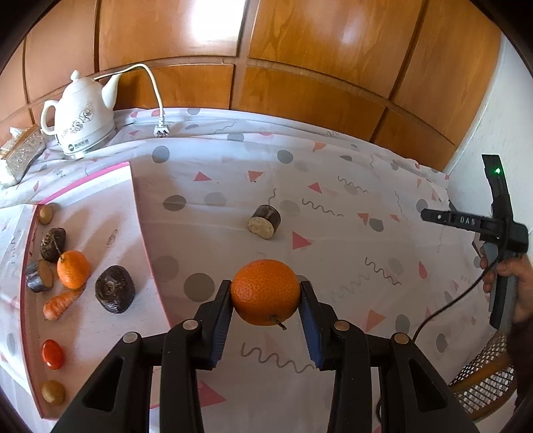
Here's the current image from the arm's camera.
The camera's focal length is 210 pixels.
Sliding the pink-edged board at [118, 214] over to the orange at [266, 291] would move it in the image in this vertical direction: down.
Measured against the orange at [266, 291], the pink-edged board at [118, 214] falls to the left in the image.
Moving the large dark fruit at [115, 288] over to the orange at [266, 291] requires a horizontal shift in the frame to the right.
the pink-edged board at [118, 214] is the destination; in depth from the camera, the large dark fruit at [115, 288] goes farther
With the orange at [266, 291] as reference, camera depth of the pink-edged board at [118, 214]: farther.
